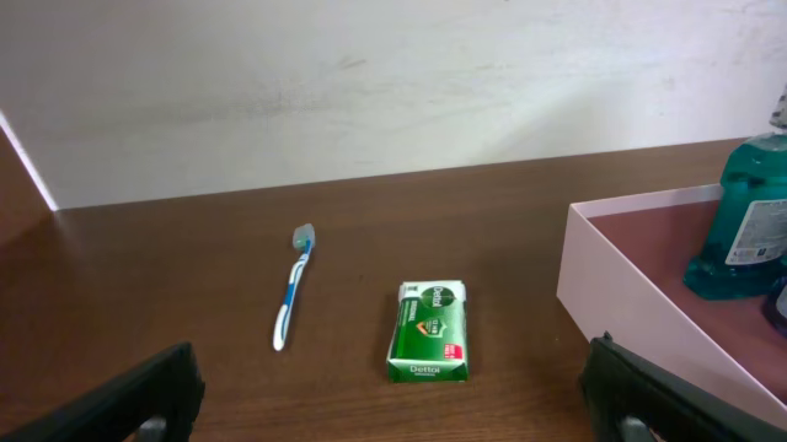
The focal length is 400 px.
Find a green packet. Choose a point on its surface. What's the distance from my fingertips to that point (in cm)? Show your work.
Where the fingertips would meet: pixel (390, 363), depth ≈ 9.5 cm
Green packet: pixel (427, 351), depth ≈ 28.0 cm
Ahead = object depth - fingertip depth = 28.0 - 9.5 = 18.5 cm
Right of the fingertips ≈ 2.4 cm
Down from the fingertips ≈ 5.7 cm
Total distance = sqrt(ahead^2 + right^2 + down^2) = sqrt(18.5^2 + 2.4^2 + 5.7^2) = 19.5 cm
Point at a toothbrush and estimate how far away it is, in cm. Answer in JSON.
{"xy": [304, 240], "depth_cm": 46.1}
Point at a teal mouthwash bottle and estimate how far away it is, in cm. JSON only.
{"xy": [735, 269], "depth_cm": 30.3}
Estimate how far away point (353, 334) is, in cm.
33.8
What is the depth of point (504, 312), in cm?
34.1
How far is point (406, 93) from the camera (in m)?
0.566
